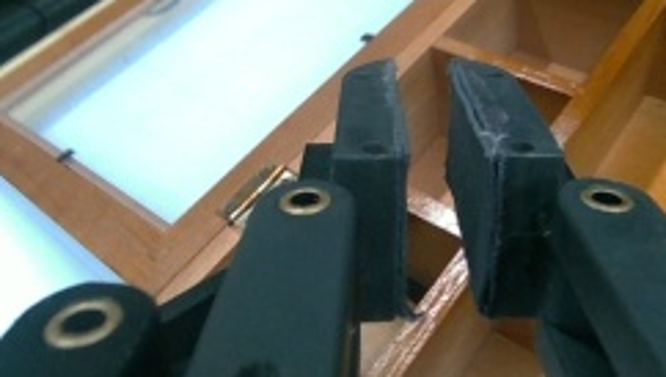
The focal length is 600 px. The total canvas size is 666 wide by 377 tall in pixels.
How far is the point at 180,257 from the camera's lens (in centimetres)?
18.5

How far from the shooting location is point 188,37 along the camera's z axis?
33.9 centimetres

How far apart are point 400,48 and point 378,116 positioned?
134mm

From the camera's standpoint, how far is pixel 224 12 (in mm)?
348

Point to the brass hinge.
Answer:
[257,191]

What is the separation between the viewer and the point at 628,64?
19.6 cm

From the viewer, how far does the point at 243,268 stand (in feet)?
0.22

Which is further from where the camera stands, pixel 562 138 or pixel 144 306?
pixel 562 138

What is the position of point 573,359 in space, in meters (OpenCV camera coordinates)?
(0.032, 0.022, 0.077)

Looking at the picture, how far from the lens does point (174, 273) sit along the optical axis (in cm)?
18.1

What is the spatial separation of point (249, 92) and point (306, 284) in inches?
9.72

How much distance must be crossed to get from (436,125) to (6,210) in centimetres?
19.7

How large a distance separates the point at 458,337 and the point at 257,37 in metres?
0.21

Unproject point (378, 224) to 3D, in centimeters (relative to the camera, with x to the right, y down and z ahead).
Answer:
(0.7, 0.5, 8.6)

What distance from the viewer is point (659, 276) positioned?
0.201 ft

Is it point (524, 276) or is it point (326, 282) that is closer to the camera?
point (326, 282)

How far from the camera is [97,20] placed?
1.072 feet

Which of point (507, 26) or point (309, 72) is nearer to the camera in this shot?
point (507, 26)
